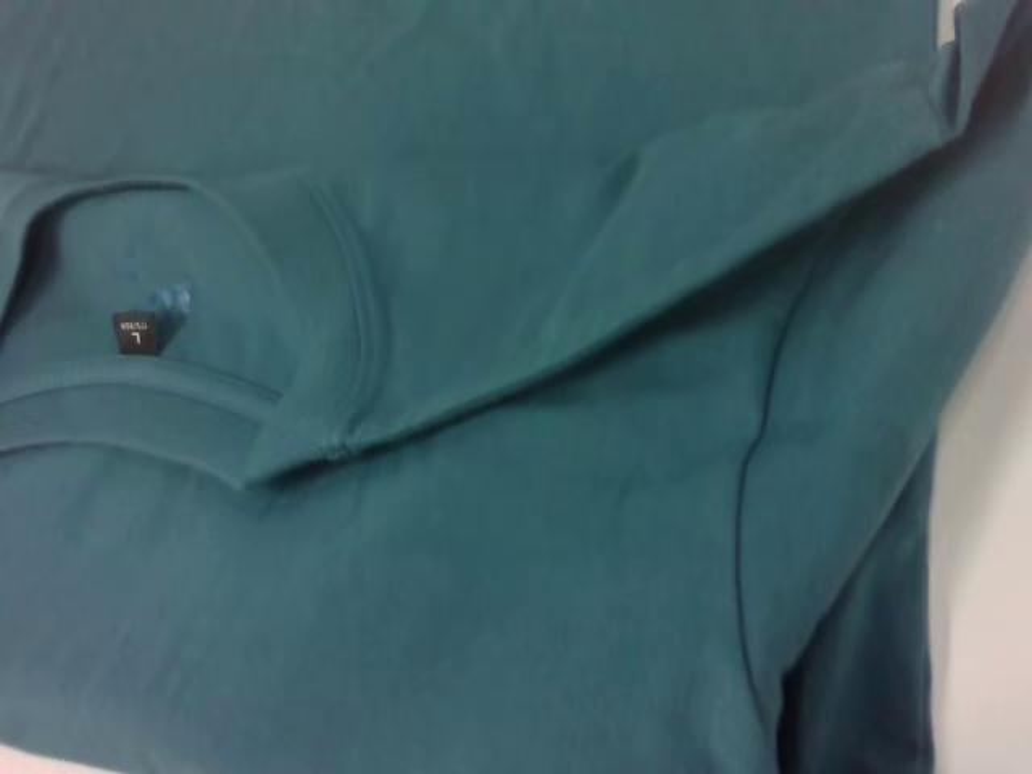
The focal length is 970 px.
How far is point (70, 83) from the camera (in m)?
0.399
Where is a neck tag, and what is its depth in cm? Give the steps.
Position in the image: (142, 331)
Edge pixels: (134, 312), (137, 354)
Apparent size = sqrt((137 - 134)**2 + (354 - 312)**2) = 42 px
True size ~ 1.4 cm
Distance from the camera = focal length * true size / apparent size = 970 * 1.4 / 42 = 32.3 cm
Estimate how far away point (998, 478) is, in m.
0.209
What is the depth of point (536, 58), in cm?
30.5
